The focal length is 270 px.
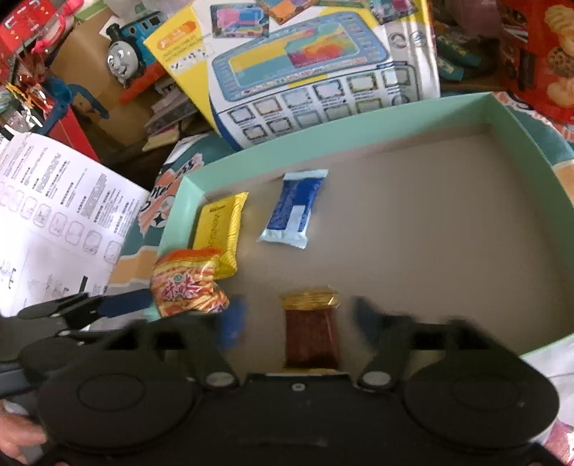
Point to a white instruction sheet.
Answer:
(54,215)

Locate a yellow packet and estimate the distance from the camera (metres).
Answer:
[217,229], 0.292 metres

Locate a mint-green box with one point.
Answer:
[359,136]

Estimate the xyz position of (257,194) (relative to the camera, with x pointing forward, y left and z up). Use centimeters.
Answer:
(32.5, 5.0, 5.2)

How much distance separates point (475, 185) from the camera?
217 millimetres

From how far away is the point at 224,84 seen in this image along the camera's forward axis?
0.289 metres

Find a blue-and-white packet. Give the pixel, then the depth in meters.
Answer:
[296,210], 0.269 meters

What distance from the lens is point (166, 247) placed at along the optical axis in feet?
0.912

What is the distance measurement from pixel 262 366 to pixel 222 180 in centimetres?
23.0

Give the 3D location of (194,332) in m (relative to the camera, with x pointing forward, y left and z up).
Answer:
(0.077, 0.033, -0.031)

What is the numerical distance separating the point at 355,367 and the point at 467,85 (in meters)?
0.384

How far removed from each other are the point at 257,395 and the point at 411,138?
0.291 metres

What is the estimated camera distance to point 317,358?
192 mm

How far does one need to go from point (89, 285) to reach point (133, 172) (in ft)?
1.197

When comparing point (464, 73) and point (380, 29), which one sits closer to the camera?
point (380, 29)

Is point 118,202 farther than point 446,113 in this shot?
Yes

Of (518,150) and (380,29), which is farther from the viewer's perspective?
(380,29)

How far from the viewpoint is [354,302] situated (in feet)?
0.700

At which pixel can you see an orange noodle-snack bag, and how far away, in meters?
(187,285), 0.223 meters

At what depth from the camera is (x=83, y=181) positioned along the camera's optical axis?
398 millimetres

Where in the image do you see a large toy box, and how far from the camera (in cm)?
(316, 72), 26.6 cm

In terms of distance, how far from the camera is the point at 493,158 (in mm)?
221

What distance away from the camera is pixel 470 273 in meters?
0.184
